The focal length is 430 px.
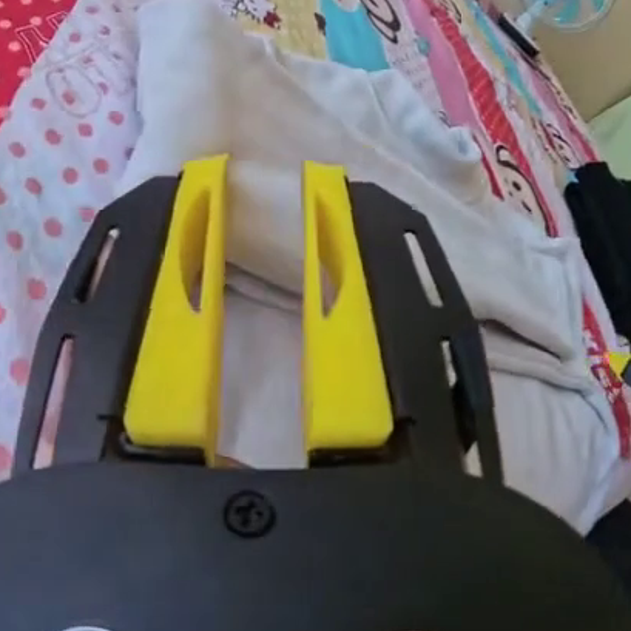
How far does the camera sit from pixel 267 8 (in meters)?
0.41

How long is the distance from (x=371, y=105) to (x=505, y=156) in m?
0.46

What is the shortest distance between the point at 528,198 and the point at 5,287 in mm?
773

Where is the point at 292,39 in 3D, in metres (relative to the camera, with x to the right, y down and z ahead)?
(-0.022, -0.301, 0.414)

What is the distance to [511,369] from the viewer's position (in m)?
0.41

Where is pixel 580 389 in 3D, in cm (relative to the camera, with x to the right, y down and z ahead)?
(31.1, 10.5, 47.9)

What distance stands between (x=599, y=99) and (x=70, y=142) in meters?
3.11

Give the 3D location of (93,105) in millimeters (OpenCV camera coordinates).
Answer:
(-145, -128, 234)

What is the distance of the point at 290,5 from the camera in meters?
0.44

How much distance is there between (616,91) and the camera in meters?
2.21

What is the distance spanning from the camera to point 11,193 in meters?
0.19

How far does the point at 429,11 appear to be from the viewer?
0.88 m

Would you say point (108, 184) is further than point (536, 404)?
No

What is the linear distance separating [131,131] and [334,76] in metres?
0.22

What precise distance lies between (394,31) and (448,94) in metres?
0.15

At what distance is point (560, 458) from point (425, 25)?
2.816ft

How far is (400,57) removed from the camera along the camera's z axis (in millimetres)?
616

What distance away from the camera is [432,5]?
0.95 meters

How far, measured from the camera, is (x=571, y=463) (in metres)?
0.43

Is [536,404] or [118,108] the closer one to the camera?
[118,108]
